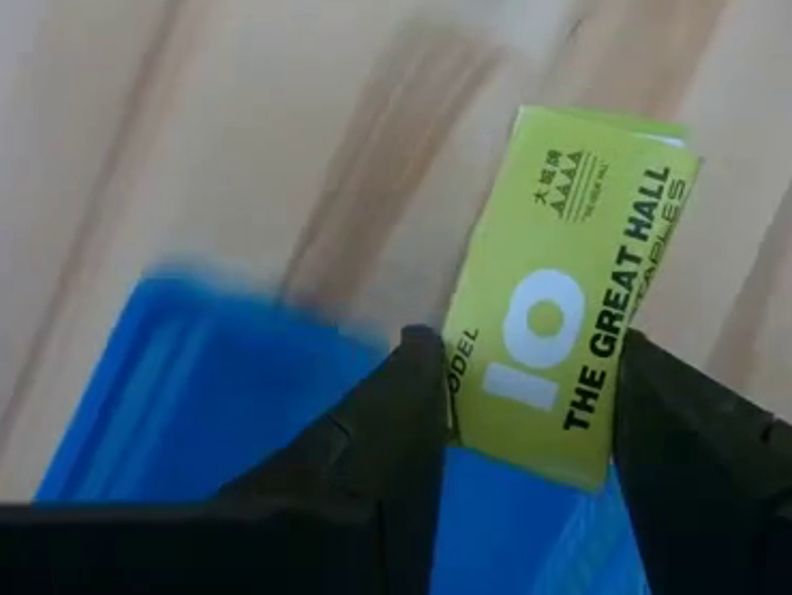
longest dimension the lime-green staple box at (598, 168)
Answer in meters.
approx. 0.053 m
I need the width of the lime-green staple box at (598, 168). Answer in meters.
approx. 0.025 m
